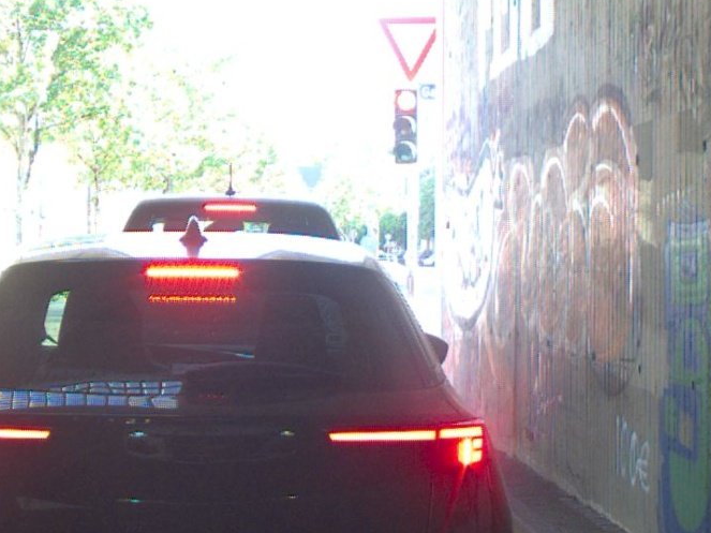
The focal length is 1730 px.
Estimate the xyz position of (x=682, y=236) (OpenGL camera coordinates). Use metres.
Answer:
(1.51, 0.13, -8.10)

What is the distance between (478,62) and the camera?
1385cm

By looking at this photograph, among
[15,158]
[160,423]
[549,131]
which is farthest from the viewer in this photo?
[15,158]

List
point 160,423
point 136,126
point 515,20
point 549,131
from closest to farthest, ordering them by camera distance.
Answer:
point 160,423
point 549,131
point 515,20
point 136,126

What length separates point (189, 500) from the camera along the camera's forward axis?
4225 mm

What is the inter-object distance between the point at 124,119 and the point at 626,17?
170 feet

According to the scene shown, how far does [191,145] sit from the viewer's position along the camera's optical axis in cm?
7616

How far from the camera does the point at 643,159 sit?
346 inches

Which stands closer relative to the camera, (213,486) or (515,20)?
(213,486)

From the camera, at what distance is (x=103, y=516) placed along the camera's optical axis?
14.1ft

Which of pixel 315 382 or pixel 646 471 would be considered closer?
pixel 315 382

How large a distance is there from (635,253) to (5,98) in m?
46.1

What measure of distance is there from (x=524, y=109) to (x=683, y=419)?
4.18 m

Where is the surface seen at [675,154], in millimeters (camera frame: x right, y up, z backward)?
(1504, 504, -8231)

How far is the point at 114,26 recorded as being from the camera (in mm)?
57529

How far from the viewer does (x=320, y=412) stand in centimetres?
442

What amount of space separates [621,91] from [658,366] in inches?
59.2

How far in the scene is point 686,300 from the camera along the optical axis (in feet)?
26.2

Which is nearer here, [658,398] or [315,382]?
[315,382]

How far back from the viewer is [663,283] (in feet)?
27.7

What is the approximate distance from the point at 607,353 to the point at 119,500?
560 centimetres

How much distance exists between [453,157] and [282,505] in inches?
444

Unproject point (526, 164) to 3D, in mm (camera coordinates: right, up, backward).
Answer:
(1156, 659, -11849)
